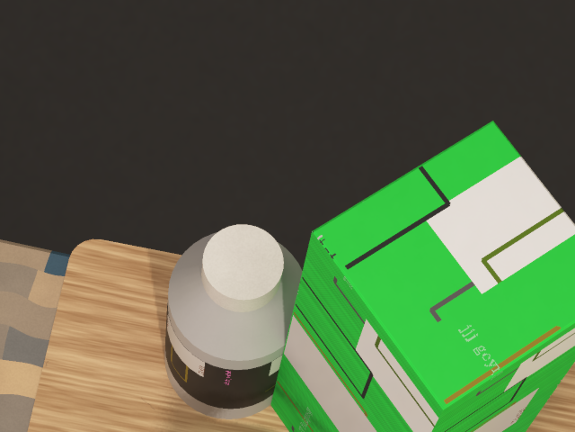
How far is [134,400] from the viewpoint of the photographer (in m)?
0.76

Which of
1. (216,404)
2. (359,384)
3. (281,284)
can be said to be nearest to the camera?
(359,384)

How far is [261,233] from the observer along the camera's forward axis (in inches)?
26.49

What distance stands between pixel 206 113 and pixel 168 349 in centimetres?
83.7

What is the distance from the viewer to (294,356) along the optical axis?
68.8 centimetres

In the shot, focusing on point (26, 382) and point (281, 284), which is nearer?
point (281, 284)

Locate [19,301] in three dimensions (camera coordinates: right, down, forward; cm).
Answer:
(-11.4, 3.6, 77.2)

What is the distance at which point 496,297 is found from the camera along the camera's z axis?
583 millimetres

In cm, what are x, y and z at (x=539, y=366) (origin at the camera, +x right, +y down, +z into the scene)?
(8.6, 5.1, 61.5)

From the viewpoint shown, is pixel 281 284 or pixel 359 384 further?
pixel 281 284

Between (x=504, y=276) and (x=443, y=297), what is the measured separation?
0.02m

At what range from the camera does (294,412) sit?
0.73 m

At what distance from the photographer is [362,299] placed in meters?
0.58

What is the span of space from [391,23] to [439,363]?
41.69 inches

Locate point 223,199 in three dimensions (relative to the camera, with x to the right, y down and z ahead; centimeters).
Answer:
(-5.4, -1.4, 152.8)

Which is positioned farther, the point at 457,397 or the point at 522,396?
the point at 522,396

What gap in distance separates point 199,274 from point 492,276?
139 mm

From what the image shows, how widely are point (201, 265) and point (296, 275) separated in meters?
0.04

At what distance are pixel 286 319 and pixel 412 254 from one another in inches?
4.43

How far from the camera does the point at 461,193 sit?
1.957ft

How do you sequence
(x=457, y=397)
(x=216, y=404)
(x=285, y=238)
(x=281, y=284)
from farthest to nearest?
(x=285, y=238) → (x=216, y=404) → (x=281, y=284) → (x=457, y=397)

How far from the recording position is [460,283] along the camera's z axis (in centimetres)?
58.4

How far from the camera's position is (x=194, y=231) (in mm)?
1515
